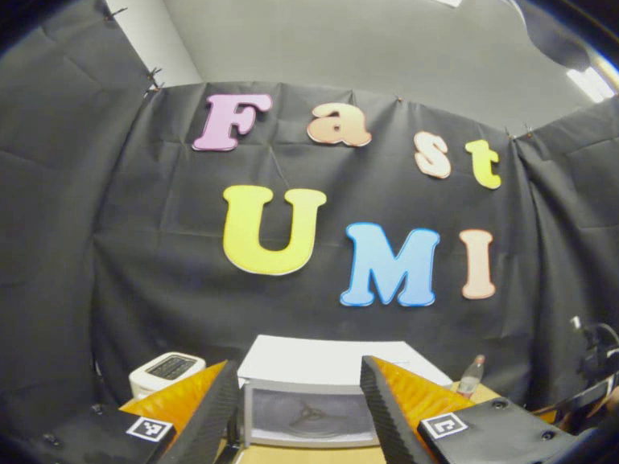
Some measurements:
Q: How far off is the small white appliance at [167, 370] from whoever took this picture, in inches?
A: 19.5 in
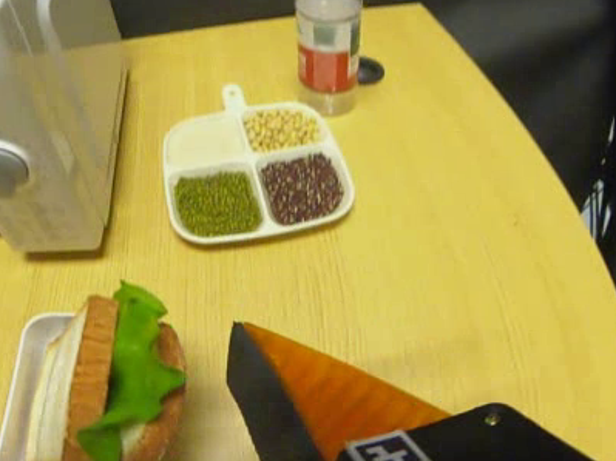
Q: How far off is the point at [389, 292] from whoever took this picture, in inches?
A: 14.5 in
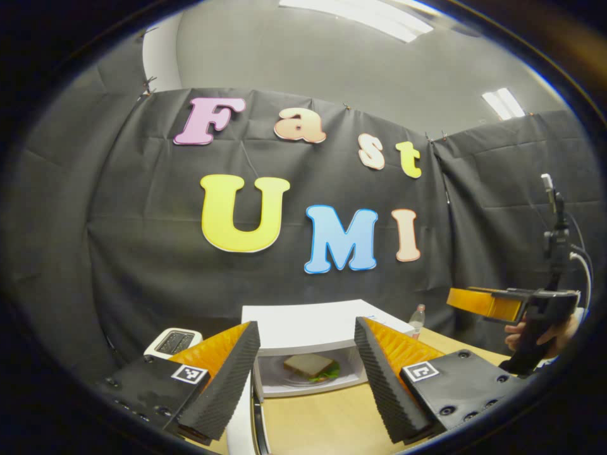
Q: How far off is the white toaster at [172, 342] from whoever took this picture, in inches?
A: 16.0 in
